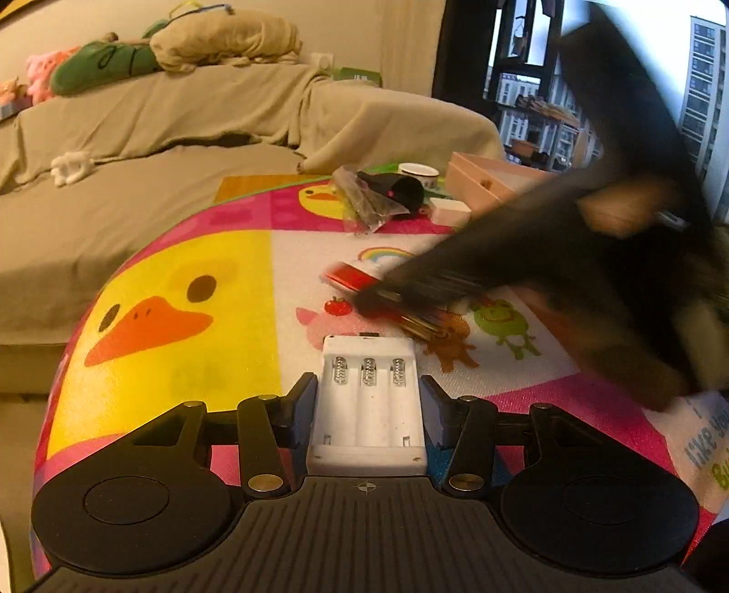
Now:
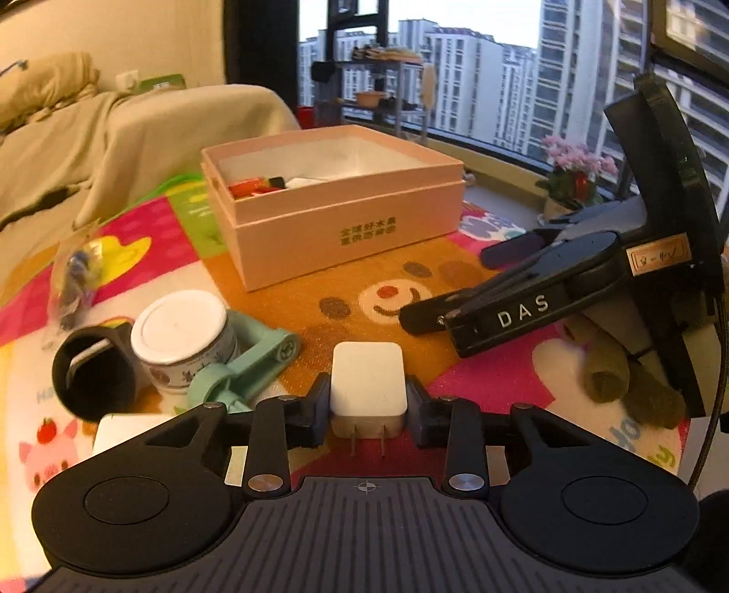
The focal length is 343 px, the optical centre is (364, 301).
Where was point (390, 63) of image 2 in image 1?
[549, 119]
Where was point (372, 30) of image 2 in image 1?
[536, 82]
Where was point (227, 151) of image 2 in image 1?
[472, 159]
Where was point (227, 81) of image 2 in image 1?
[433, 95]
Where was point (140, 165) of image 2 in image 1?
[378, 140]
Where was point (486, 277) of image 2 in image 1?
hidden
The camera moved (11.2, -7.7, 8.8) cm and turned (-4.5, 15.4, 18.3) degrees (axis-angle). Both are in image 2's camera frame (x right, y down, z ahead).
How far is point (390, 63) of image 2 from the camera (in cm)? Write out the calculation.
Match in image 1: (549, 119)
Lens distortion: too large to triangulate
Depth: about 179.2 cm
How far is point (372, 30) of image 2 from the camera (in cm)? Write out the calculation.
Match in image 1: (536, 82)
Lens distortion: too large to triangulate
Depth: about 203.7 cm
